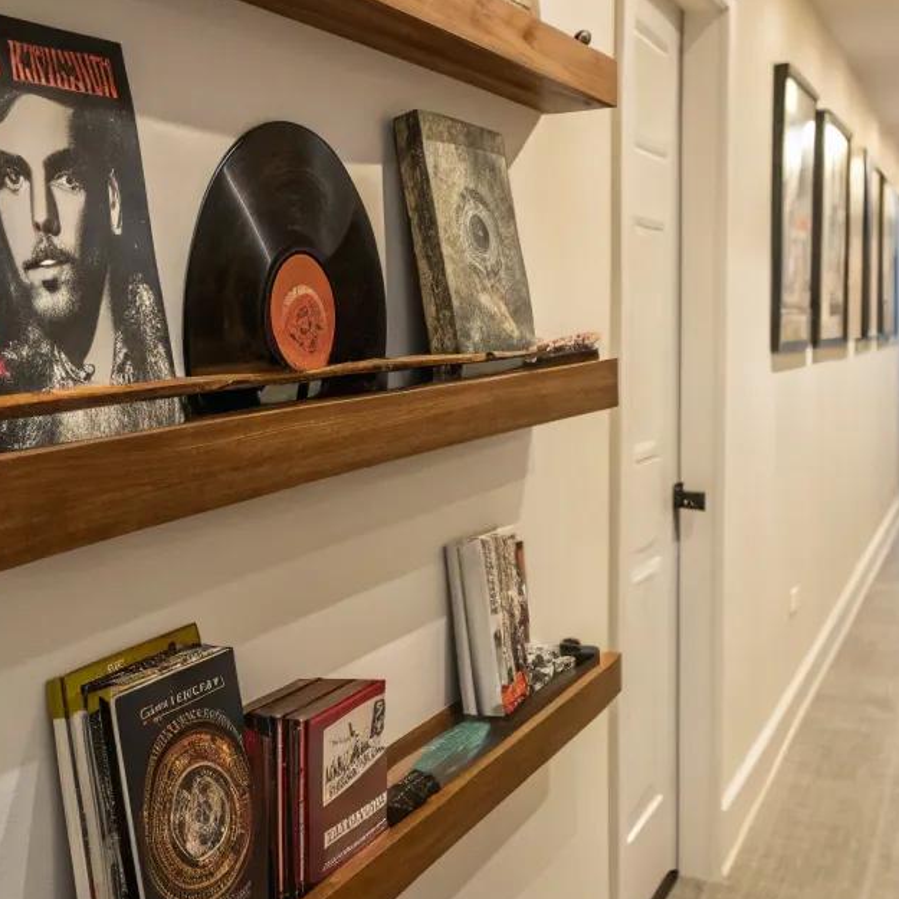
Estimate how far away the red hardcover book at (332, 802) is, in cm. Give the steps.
Edges: (325, 687), (329, 877)
Physical size ≈ 17.5 cm
Size in the image = √((329 - 325)² + (877 - 687)²) = 190 px
Focal length ≈ 1350 px
Distance from the camera = focal length × physical size / size in the image = 1350 × 17.5 / 190 = 124.3 cm
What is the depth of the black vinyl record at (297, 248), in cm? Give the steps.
Edges: (284, 121), (284, 369)
Physical size ≈ 23.5 cm
Size in the image = 369 - 121 = 248 px
Distance from the camera = focal length × physical size / size in the image = 1350 × 23.5 / 248 = 127.9 cm
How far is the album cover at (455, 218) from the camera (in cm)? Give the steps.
Edges: (445, 116), (485, 354)
Physical size ≈ 29.2 cm
Size in the image = √((485 - 445)² + (354 - 116)²) = 241 px
Distance from the camera = focal length × physical size / size in the image = 1350 × 29.2 / 241 = 163.6 cm
